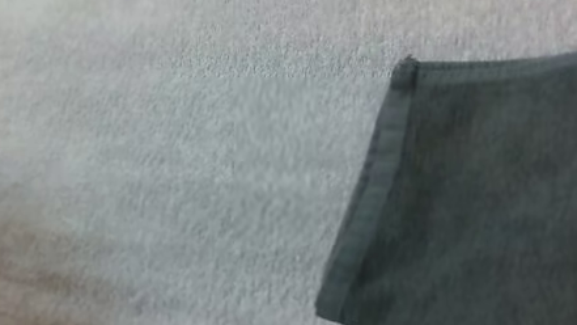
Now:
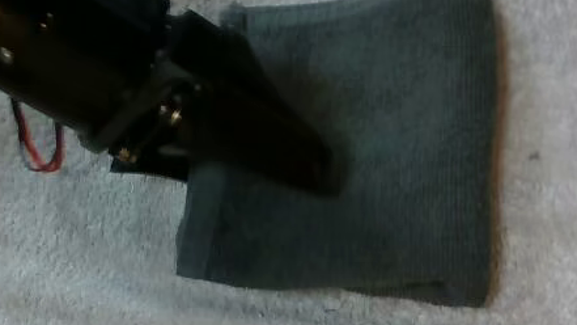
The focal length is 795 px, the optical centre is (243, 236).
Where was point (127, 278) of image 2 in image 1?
out of view
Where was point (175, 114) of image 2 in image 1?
moved
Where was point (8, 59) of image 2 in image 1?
moved
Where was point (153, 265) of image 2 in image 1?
out of view
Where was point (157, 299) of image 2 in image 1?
out of view
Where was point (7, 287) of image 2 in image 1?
out of view
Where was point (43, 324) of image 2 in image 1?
out of view
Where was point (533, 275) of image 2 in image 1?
out of view
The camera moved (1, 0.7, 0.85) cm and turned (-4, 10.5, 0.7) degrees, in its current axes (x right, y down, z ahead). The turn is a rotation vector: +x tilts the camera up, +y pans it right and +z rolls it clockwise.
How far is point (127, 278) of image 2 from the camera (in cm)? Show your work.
Match in image 1: out of view, so can't triangulate
Depth by eye ≈ 43.2 cm
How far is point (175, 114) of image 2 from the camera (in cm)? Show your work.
Match in image 1: it moved, so can't triangulate
Depth by eye ≈ 31.7 cm
